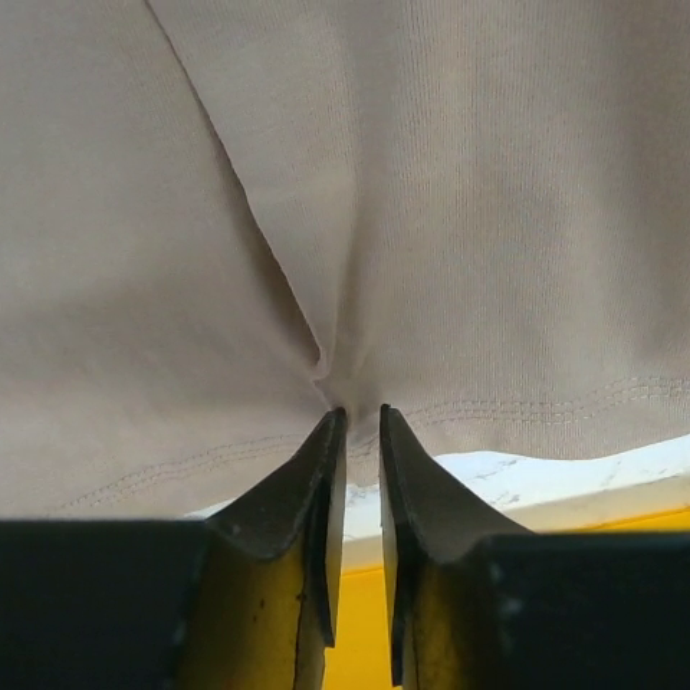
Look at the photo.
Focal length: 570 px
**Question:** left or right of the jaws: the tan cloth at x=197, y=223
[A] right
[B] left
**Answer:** B

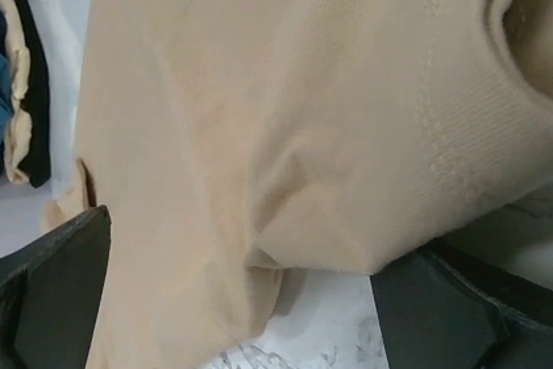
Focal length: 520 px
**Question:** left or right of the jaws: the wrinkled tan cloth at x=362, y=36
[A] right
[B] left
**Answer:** A

